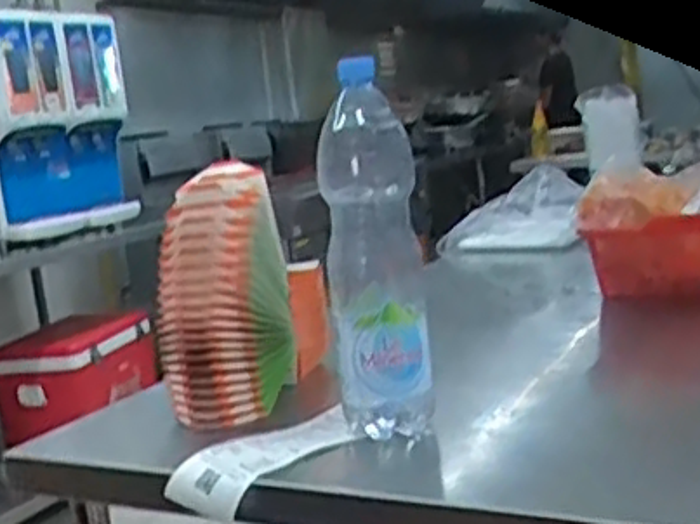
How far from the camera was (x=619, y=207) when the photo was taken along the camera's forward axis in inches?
58.15

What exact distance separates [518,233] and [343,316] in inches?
50.84

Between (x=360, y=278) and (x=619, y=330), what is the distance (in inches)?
34.72

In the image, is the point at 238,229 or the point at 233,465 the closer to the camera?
the point at 233,465

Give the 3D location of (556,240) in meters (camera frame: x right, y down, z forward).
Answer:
(0.440, -0.046, 2.061)

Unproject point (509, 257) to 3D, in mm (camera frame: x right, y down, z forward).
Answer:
(340, -9, 2064)

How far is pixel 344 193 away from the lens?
3.012 feet

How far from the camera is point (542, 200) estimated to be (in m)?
2.411

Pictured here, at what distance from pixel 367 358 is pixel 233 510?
18.0cm

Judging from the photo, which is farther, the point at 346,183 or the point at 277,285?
the point at 277,285

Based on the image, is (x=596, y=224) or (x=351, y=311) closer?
(x=351, y=311)

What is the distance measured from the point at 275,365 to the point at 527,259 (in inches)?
42.59

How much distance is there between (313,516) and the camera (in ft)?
2.702

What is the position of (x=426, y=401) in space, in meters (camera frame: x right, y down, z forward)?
(0.074, 0.136, 0.944)

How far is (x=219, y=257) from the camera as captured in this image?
1.010 metres

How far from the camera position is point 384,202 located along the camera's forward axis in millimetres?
912

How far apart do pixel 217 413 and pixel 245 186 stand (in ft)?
0.818

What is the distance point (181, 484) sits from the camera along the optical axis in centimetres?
86.8

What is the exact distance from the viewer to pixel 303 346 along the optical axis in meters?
1.229

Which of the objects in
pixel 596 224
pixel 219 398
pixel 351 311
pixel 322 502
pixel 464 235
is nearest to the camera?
pixel 322 502

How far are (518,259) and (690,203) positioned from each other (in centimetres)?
60.7

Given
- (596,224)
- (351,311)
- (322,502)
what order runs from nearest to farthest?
(322,502) < (351,311) < (596,224)

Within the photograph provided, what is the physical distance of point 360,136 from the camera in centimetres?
90.6
